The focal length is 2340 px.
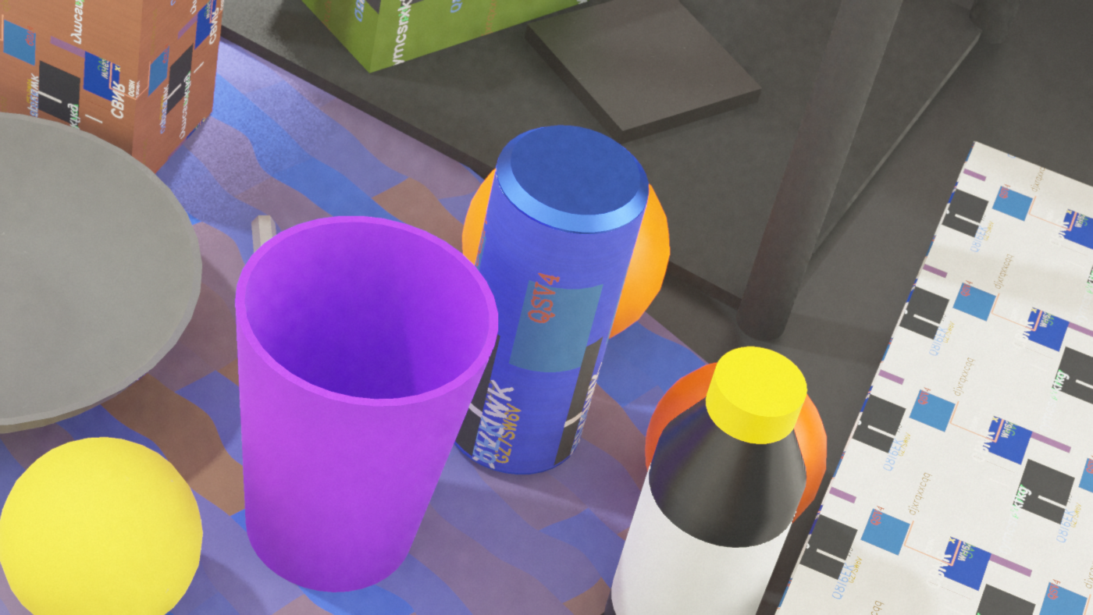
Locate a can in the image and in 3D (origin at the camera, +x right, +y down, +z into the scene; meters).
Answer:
(550, 291), at (0.001, -0.005, 0.801)

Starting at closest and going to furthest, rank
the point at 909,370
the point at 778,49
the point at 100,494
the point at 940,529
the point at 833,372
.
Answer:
the point at 100,494 → the point at 940,529 → the point at 909,370 → the point at 833,372 → the point at 778,49

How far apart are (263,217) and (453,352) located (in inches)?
6.50

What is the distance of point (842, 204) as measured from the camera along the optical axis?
1.005 metres

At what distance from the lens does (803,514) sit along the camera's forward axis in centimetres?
88.7

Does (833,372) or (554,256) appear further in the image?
(833,372)

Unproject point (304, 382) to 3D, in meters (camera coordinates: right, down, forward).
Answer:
(-0.076, 0.024, 0.735)

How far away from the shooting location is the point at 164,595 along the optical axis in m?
0.762

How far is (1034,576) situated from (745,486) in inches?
5.04

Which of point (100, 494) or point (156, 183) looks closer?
point (100, 494)

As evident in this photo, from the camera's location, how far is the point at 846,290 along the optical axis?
38.52 inches

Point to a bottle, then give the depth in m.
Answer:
(717, 495), 0.753 m

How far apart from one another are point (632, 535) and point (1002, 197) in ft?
0.835

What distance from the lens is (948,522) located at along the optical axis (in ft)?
2.705

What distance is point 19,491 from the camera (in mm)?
762

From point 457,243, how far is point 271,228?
78mm

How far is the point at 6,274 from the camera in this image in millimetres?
894

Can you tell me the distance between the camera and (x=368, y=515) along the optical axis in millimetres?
784

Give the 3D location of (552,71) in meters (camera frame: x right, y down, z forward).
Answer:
(0.003, -0.104, 1.034)
